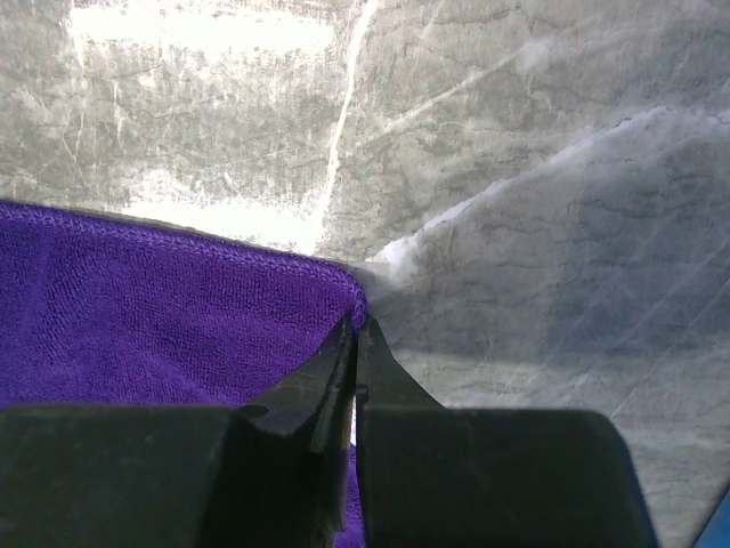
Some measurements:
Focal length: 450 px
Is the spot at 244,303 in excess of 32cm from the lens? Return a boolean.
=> False
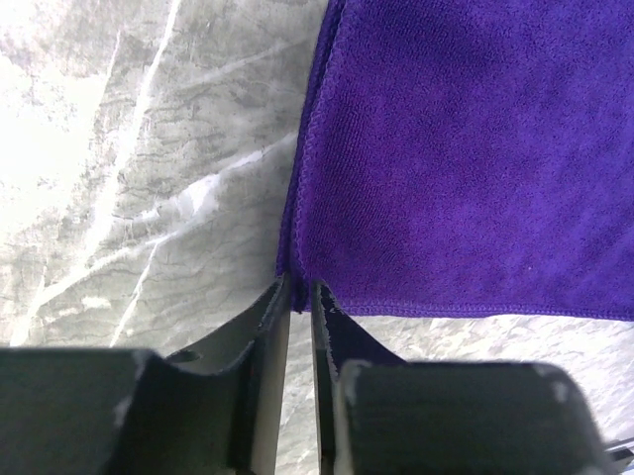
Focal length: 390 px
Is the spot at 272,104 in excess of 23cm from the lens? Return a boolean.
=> False
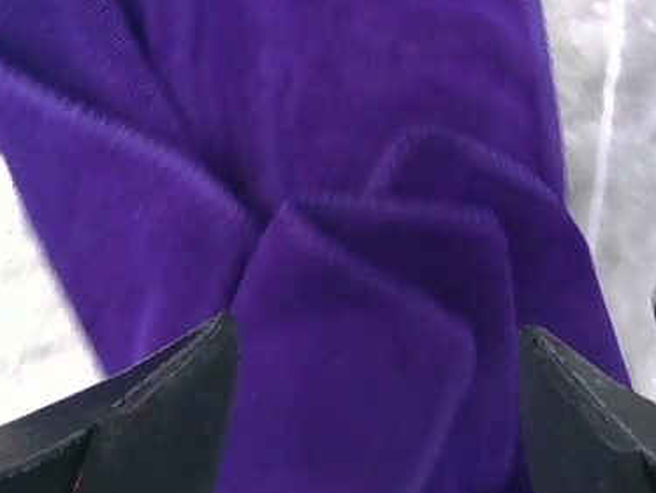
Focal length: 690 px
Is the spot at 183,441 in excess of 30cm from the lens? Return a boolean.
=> False
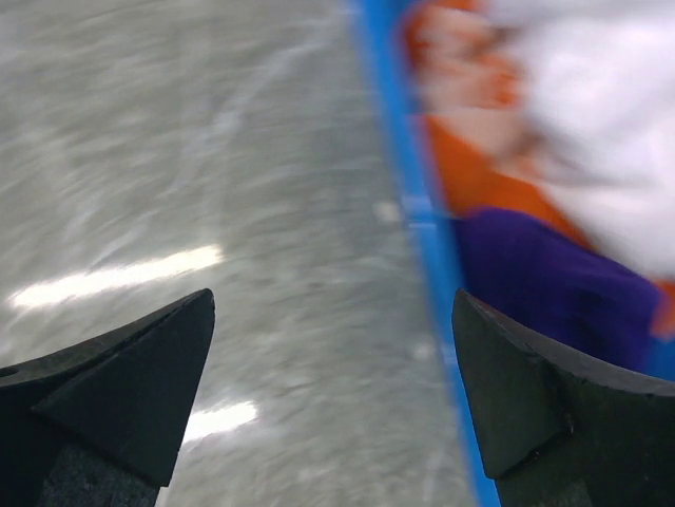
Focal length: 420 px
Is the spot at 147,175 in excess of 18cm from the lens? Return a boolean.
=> True
